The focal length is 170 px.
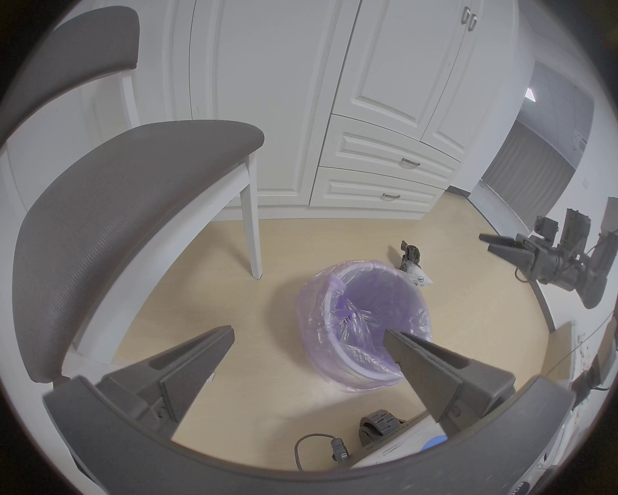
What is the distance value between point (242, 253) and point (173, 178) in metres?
0.505

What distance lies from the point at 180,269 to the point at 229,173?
0.475 meters

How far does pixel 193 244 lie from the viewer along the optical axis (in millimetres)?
568

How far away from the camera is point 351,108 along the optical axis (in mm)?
409

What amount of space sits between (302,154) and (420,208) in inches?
30.76

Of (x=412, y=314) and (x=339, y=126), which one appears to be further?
(x=339, y=126)

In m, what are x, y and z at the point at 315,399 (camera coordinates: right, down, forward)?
(0.018, 0.393, 0.340)

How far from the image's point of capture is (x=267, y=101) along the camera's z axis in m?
0.356

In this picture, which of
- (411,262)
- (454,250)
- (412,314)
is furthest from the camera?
(454,250)

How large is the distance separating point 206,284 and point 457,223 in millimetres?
1791

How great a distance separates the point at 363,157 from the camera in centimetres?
55.9

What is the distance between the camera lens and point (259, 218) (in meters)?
0.709

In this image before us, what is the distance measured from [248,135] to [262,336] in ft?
1.528

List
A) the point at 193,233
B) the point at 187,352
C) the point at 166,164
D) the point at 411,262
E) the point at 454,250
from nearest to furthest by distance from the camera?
the point at 187,352, the point at 166,164, the point at 193,233, the point at 411,262, the point at 454,250

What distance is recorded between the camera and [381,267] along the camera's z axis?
0.349m

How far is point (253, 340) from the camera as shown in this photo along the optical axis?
0.414 meters

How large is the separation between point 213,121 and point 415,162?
2.476 ft

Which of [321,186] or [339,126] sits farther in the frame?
[321,186]

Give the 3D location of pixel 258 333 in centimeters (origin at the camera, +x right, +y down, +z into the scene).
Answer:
(-14.2, 24.0, 43.0)

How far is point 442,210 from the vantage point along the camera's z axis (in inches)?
47.49

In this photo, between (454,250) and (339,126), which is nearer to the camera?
(339,126)

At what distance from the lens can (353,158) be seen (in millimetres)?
555

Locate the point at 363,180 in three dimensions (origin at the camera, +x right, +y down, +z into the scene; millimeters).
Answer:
(228, -280, 644)
